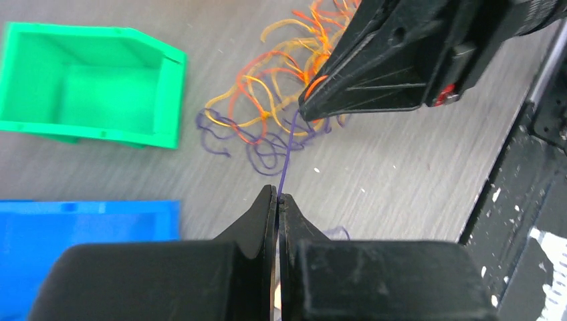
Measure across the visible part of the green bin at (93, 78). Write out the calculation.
Physical size ≈ 12.1 cm
Edge pixels: (89, 138), (95, 27)
Size in pixels = sqrt((95 - 89)^2 + (138 - 27)^2) = 111 px
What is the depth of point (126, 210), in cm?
26.7
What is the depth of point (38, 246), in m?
0.353
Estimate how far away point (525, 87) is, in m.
0.371
